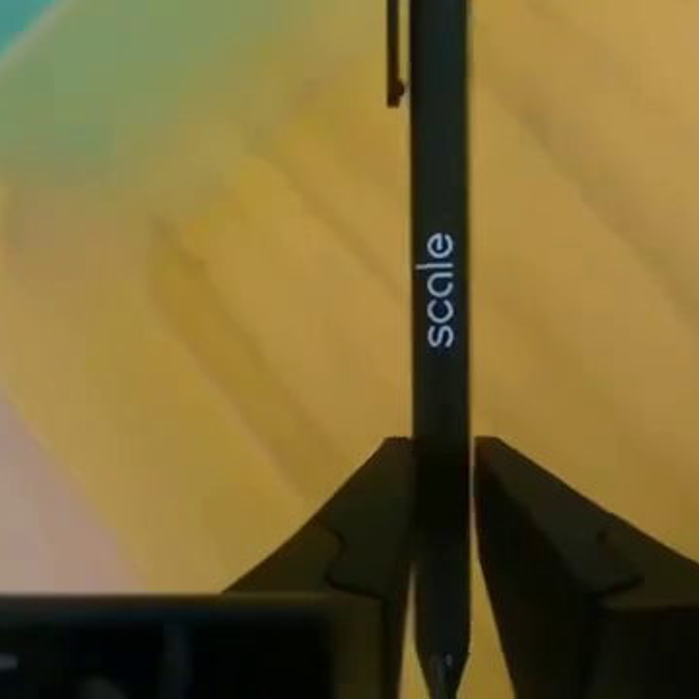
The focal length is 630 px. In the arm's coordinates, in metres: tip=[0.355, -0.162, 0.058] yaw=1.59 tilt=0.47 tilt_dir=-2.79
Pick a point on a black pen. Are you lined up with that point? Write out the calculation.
Black pen: pixel (441, 313)
Going straight down, the gripper lands at: (452, 458)
Offset right in the image ≈ -0.002 m
Offset up in the image ≈ 0.024 m
Image right, in the arm's axes = (cos(yaw), sin(yaw)) = (cos(1.59), sin(1.59)) = (-0.019, 1.000)
Image up, in the arm's axes = (-sin(yaw), cos(yaw)) = (-1.000, -0.019)
Move = offset right × image right + offset up × image up = -0.002 × (-0.019, 1.000) + 0.024 × (-1.000, -0.019) = (-0.024, -0.002) m
Target = tip + move = (0.355, -0.162) + (-0.024, -0.002) = (0.331, -0.164) m
Length of the move = √((-0.024)² + (-0.002)²) = 0.024 m
Lined up (within 0.02 m)? 0.024 ≥ 0.02, so no
